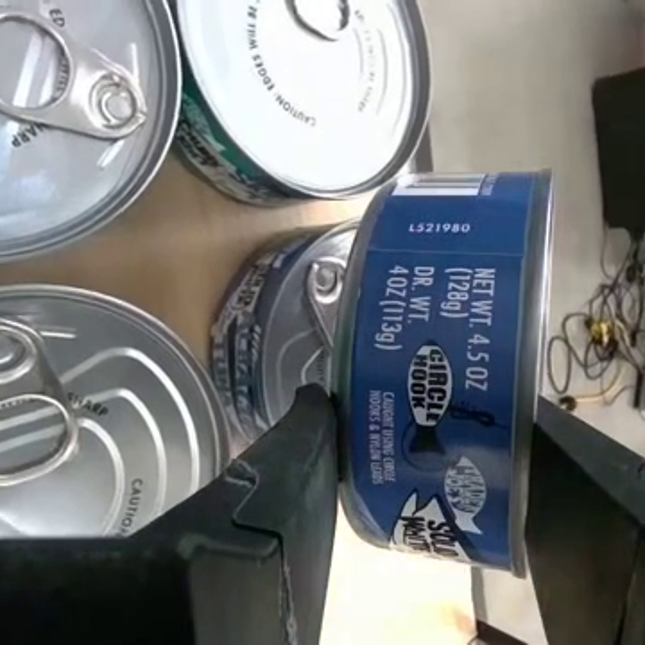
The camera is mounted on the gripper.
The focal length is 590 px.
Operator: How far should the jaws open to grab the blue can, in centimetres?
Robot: Best guess: 3.4 centimeters.
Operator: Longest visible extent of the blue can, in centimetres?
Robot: Around 6.8 centimeters, longest side.
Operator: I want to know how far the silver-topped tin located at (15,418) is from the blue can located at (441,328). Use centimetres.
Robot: That's roughly 8.5 centimeters.
